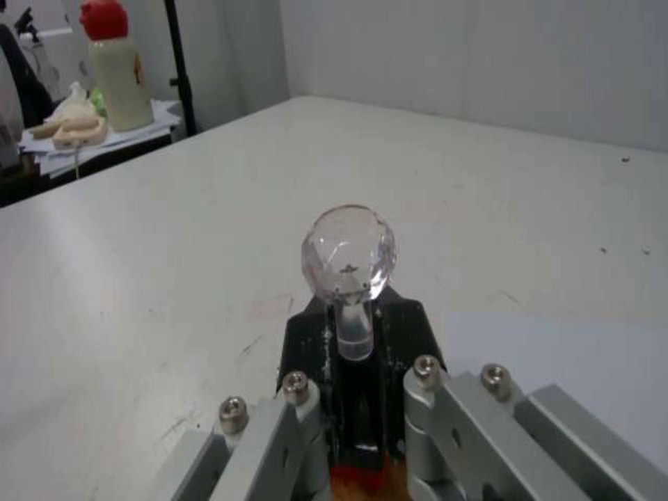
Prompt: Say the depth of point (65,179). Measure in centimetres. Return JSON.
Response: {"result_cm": 59.0}

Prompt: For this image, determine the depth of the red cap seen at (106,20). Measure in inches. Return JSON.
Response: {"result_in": 25.0}

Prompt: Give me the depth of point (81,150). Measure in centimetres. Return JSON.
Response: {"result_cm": 62.5}

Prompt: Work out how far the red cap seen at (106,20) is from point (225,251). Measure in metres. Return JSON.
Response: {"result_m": 0.596}

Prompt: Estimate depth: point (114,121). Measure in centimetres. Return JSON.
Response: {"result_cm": 69.5}

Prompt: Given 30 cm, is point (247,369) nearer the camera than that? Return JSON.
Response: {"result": true}

